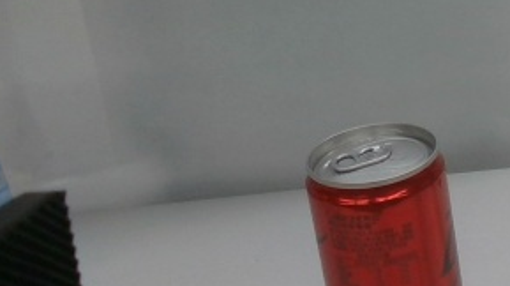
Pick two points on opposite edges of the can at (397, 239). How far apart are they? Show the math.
Actual span ~ 5.2 cm
Edges: (320, 250), (454, 231)
Apparent span = sqrt((454 - 320)**2 + (250 - 231)**2) = 135 px
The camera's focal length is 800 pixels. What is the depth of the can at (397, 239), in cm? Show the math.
Depth = focal length * actual span / apparent span = 800 * 5.2 / 135 = 30.8 cm
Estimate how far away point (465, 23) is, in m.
0.589
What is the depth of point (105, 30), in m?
0.601
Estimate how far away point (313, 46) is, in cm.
60.1
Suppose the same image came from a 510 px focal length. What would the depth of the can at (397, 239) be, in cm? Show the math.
Depth = focal length * actual span / apparent span = 510 * 5.2 / 135 = 19.6 cm
